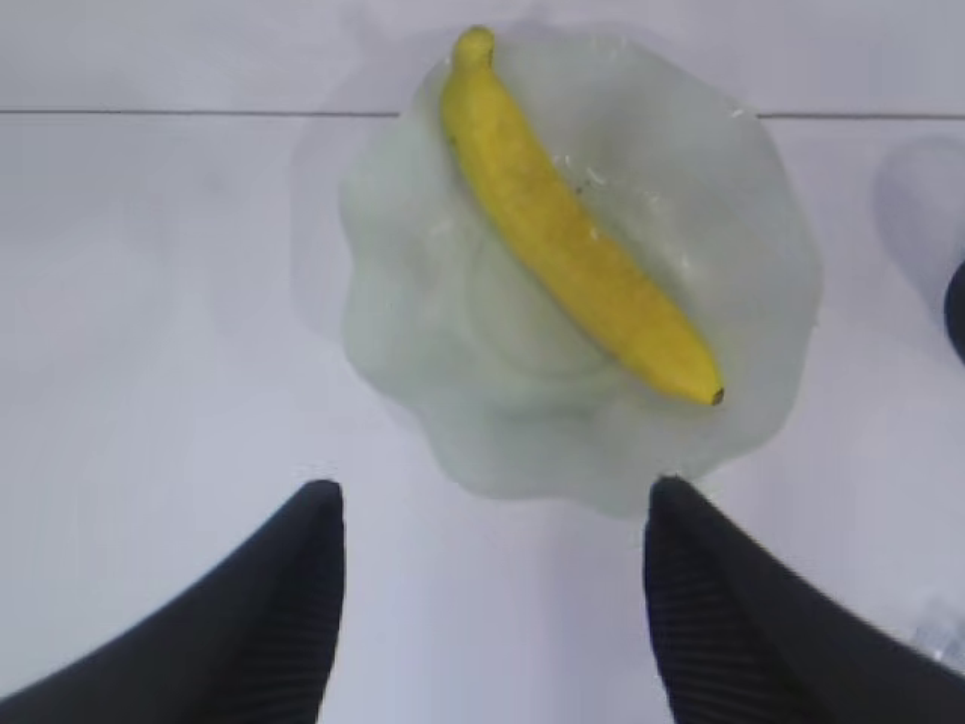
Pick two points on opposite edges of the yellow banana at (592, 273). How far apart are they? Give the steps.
Actual size ≈ 18.2 cm
Edge pixels: (450, 67), (678, 397)
Apparent size = √((678 − 450)² + (397 − 67)²) = 401 px
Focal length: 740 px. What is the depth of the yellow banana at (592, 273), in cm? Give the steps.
Depth = focal length × actual size / apparent size = 740 × 18.2 / 401 = 33.6 cm
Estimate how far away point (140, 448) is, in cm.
33.3
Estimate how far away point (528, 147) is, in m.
0.341
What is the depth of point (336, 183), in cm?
35.4
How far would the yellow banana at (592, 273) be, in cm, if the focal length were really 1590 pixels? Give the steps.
Depth = focal length × actual size / apparent size = 1590 × 18.2 / 401 = 72.2 cm
